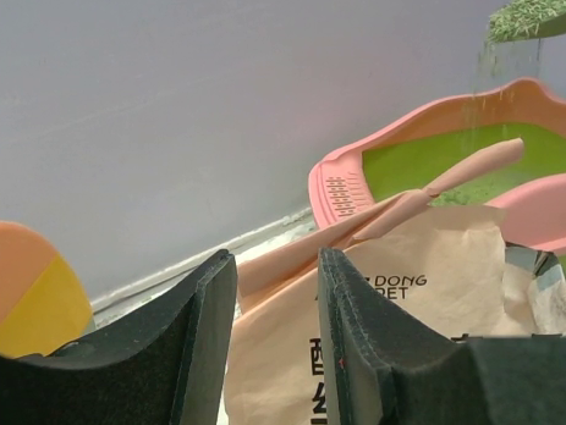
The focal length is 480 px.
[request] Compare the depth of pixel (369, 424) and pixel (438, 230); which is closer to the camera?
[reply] That would be pixel (369, 424).
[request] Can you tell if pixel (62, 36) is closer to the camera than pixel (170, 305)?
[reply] No
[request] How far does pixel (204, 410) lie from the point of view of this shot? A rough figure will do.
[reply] It's roughly 4 inches from the lens.
